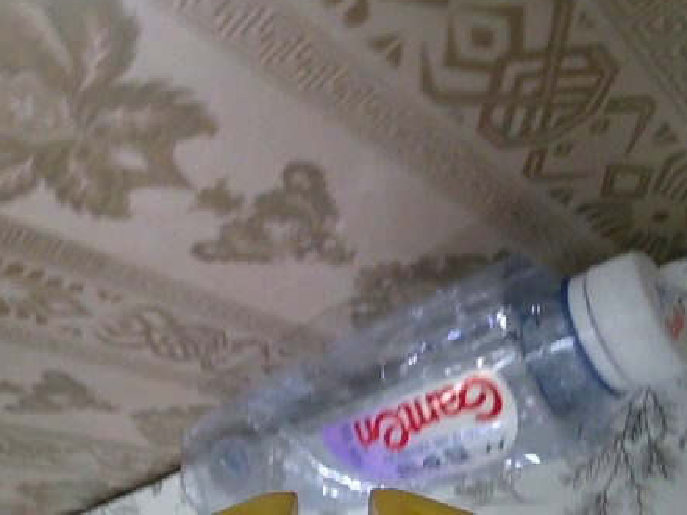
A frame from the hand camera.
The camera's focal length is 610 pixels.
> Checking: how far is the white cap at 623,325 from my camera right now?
Looks like 14.0 cm.
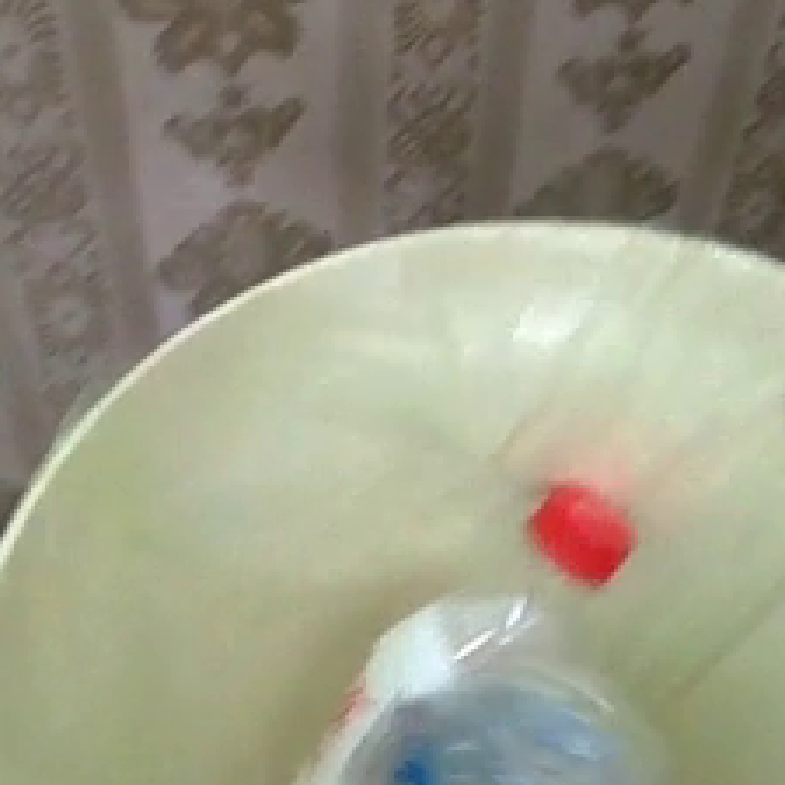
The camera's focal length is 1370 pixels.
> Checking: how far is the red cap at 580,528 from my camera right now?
Looks like 42.2 cm.
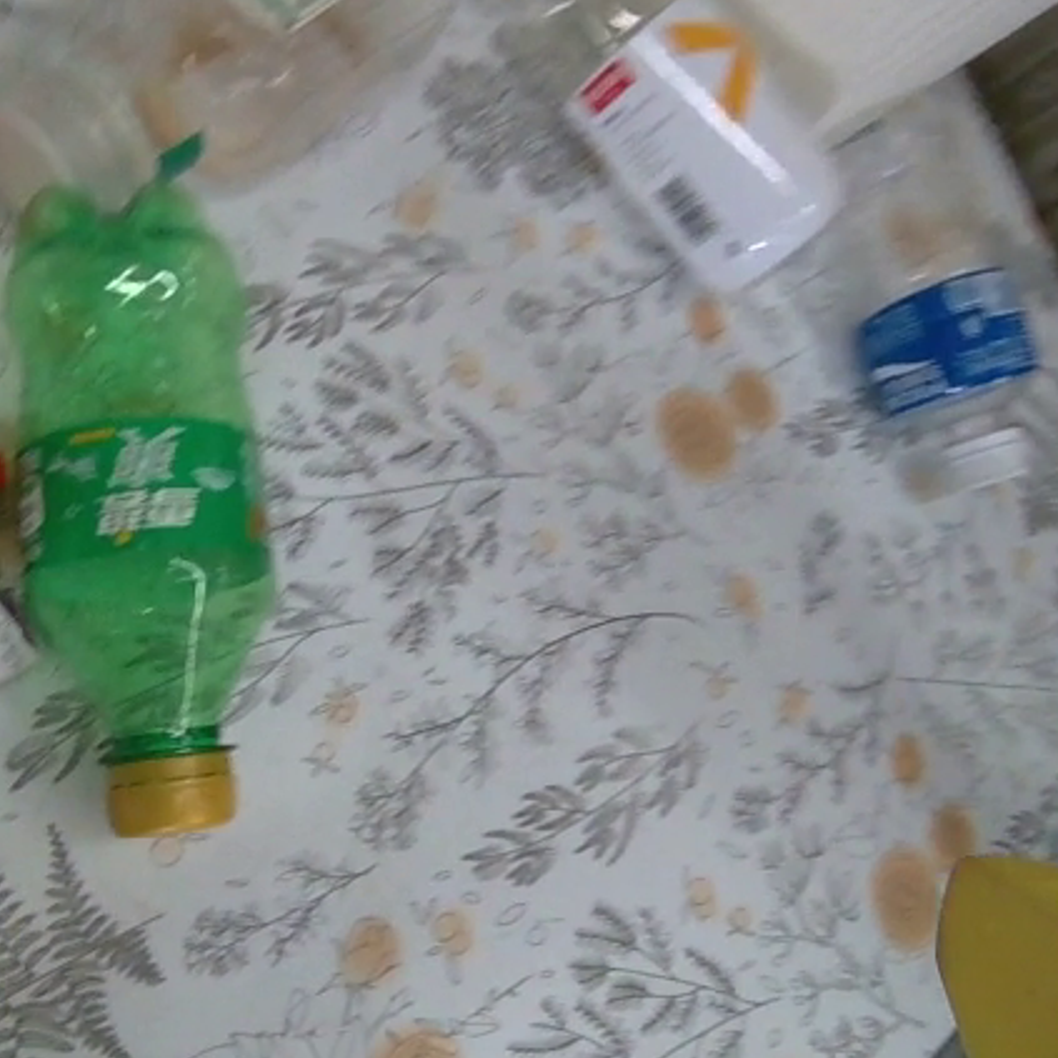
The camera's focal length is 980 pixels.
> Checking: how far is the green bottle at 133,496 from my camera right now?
Looks like 21.7 cm.
